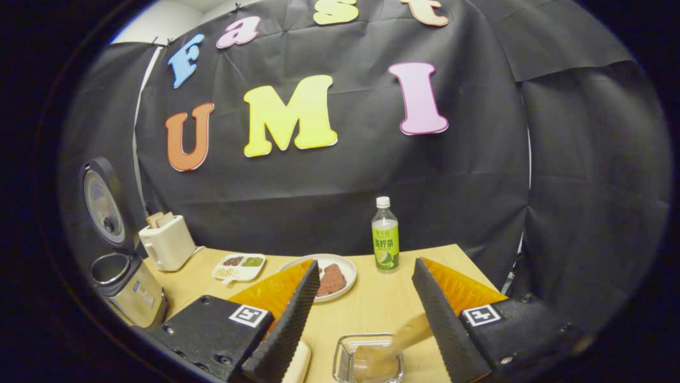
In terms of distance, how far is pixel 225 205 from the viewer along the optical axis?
71.9 centimetres

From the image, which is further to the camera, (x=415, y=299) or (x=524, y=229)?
(x=524, y=229)

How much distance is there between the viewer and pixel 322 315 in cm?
34.4

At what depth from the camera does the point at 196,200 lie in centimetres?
71.8

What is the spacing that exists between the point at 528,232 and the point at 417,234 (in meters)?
0.513

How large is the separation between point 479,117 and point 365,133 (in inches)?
17.07

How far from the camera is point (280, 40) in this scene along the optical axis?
0.611 meters

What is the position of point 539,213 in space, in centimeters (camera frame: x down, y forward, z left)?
(11.0, 50.5, -75.9)

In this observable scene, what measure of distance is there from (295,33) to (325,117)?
19.49 inches

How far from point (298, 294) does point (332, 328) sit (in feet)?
1.012

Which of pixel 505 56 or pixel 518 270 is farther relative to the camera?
pixel 518 270

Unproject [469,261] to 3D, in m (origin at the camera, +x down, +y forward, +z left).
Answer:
(0.215, 0.430, -0.332)

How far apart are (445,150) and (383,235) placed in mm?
406

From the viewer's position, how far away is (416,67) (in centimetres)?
55.6

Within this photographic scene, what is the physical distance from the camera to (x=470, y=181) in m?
0.620

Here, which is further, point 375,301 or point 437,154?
point 437,154

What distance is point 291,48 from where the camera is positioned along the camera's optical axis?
2.026 ft

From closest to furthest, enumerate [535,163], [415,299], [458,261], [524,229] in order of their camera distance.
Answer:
[415,299], [458,261], [535,163], [524,229]

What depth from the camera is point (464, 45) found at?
0.500 meters

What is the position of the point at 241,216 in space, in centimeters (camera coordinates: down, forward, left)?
(11.0, 72.2, 38.1)

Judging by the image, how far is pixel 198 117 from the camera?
0.672 meters

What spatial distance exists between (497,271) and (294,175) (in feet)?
3.297

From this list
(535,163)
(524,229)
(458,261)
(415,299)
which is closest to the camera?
(415,299)
